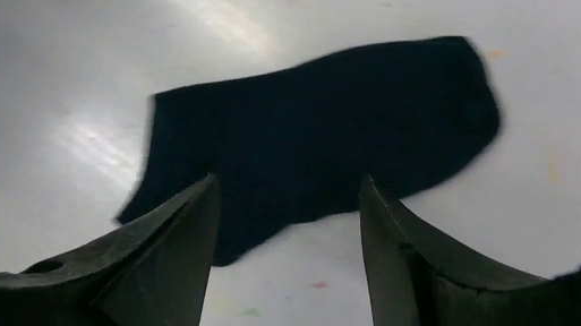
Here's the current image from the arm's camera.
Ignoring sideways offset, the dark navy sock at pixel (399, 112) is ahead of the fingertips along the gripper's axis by 0.07 m.
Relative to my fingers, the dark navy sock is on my right.
